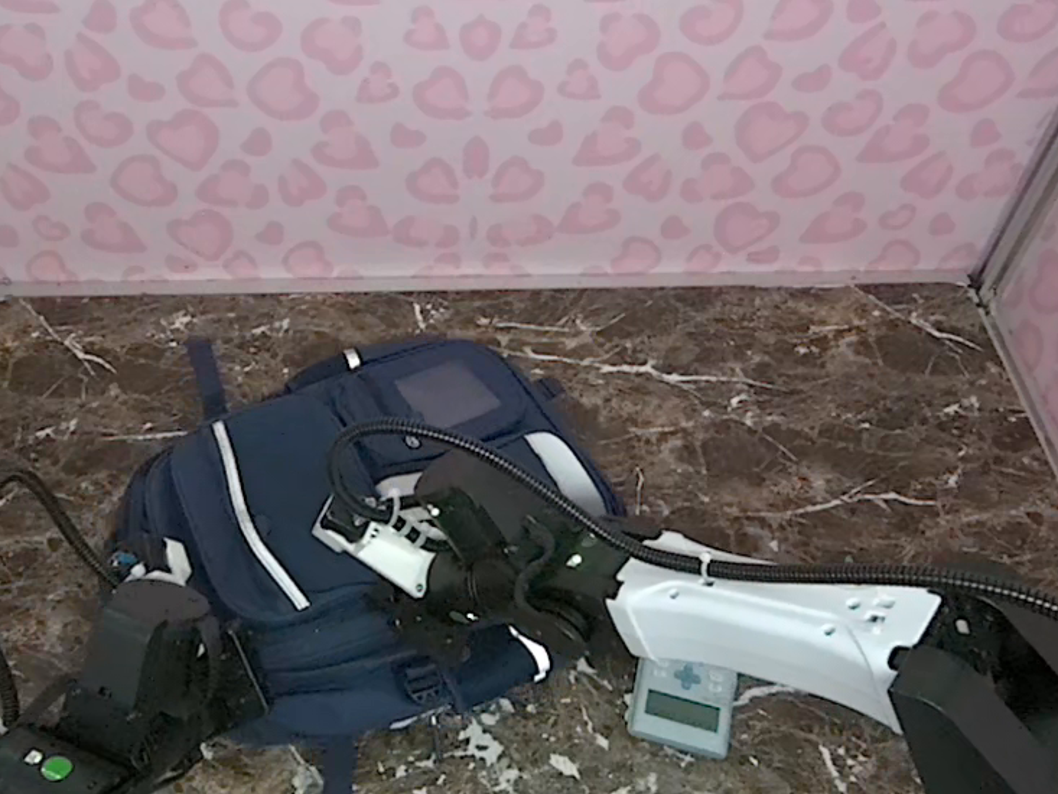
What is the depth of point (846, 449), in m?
1.09
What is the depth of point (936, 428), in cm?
110.2
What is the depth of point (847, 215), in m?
1.21
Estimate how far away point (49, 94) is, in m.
1.08
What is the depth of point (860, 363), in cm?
116.2
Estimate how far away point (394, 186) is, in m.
1.17
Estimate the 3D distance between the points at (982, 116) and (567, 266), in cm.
45.3
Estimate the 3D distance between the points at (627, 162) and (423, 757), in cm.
63.3
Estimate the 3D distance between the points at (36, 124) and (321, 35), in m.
0.31
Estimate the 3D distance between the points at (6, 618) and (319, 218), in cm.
52.4
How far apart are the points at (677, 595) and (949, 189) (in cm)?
80.1
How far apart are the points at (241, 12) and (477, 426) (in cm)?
44.7
